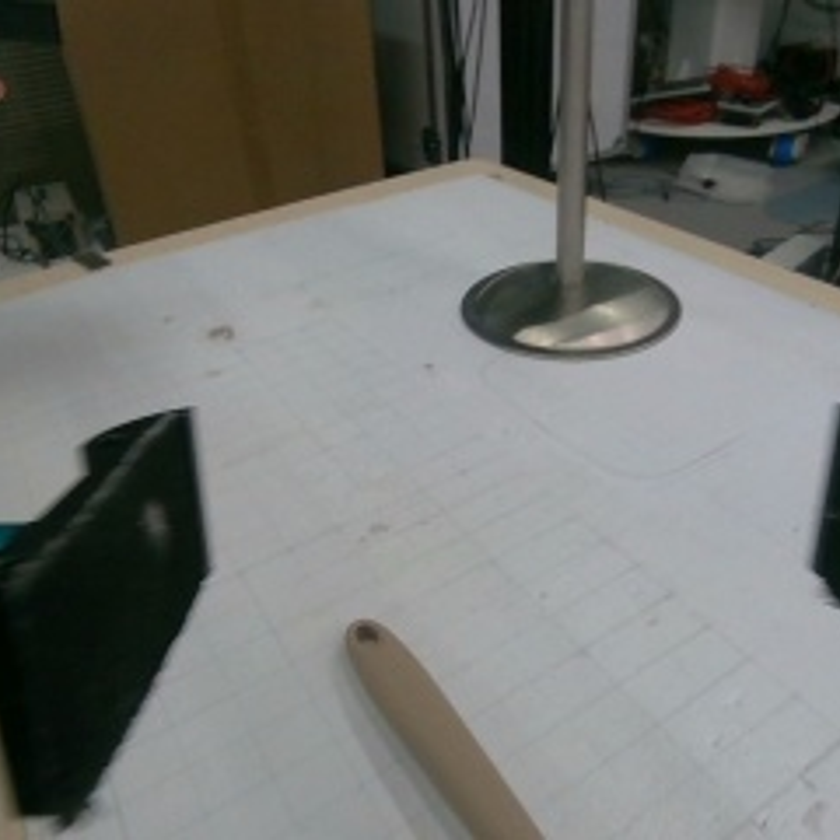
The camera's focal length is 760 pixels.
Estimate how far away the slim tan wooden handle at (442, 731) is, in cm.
24.0
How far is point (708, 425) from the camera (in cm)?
40.3
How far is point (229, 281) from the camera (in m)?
0.601
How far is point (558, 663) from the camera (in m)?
0.286
